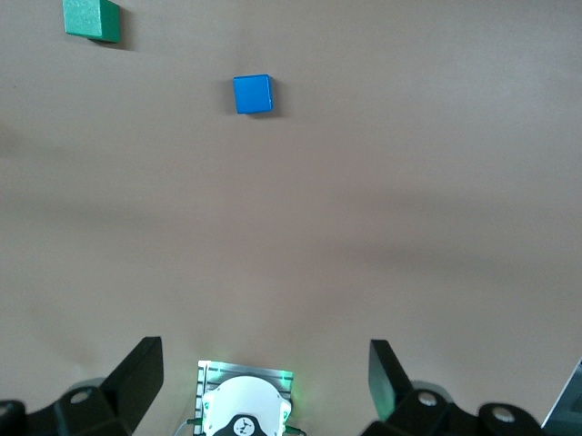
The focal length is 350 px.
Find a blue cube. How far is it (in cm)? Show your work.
Location: (252, 94)
Endpoints: (251, 75), (255, 113)
Apparent size = √((255 − 251)² + (113 − 75)²) = 38 px
True size ≈ 5.0 cm
Depth = focal length × true size / apparent size = 350 × 5.0 / 38 = 46.1 cm
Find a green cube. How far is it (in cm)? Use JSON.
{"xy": [90, 18], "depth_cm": 45.6}
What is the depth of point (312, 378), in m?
0.730
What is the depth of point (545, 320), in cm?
68.2
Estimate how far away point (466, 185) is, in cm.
58.9
